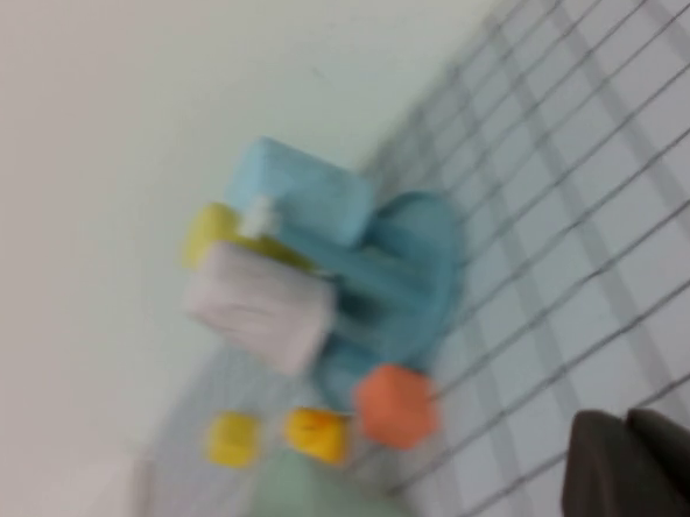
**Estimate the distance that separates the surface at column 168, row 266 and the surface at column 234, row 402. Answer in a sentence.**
Measured in 3D, the distance from the surface at column 168, row 266 to the surface at column 234, row 402 is 163 millimetres.

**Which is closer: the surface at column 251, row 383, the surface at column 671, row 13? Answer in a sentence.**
Depth-wise, of the surface at column 251, row 383 and the surface at column 671, row 13, the nearer is the surface at column 671, row 13.

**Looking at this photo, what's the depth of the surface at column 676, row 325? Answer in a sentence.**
The photo places the surface at column 676, row 325 at a depth of 316 millimetres.

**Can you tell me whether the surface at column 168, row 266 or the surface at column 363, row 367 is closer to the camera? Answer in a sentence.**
Checking the surface at column 168, row 266 against the surface at column 363, row 367, the one with less depth is the surface at column 363, row 367.

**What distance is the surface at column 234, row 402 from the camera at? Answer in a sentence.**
The camera sees the surface at column 234, row 402 at a depth of 707 millimetres.

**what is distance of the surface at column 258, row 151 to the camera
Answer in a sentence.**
From where the picture was taken, the surface at column 258, row 151 is about 452 millimetres away.

